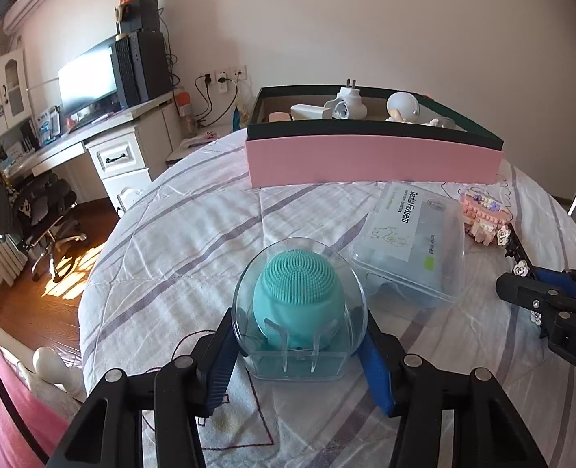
Is the point at <290, 186> set back farther from the camera than the point at <200, 116>? Return a boolean.
Answer: false
Distance between the point at <418, 219> and the point at <252, 74> please
A rough figure will do.
Answer: about 135 cm
The point at <252, 74>: less than 170 cm from camera? Return a boolean.
Answer: true
Which is farther from the spot the photo was taken from, the point at <418, 219> or the point at <415, 335>?
Answer: the point at <418, 219>
If I'm looking through this camera, how far away is the point at <158, 57>? A rough figure will do.
Answer: about 89 cm
Q: distance between the point at <200, 116> and the point at <415, 335>? A rough figure will do.
Answer: about 147 cm
What's the distance from my viewpoint to the point at <126, 154>? A rough figure will do.
Answer: about 85 cm
